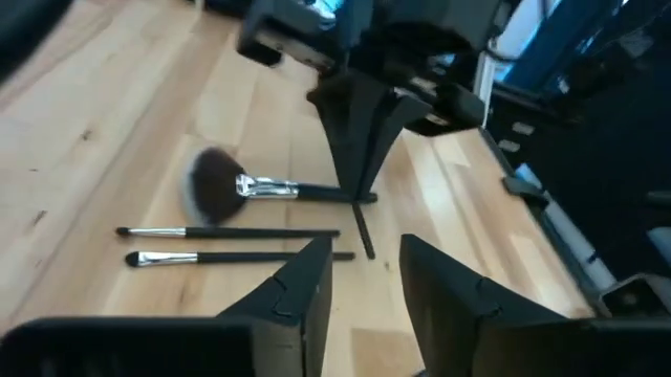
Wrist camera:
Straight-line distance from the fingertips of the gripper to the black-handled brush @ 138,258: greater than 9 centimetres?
yes

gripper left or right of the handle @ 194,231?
right

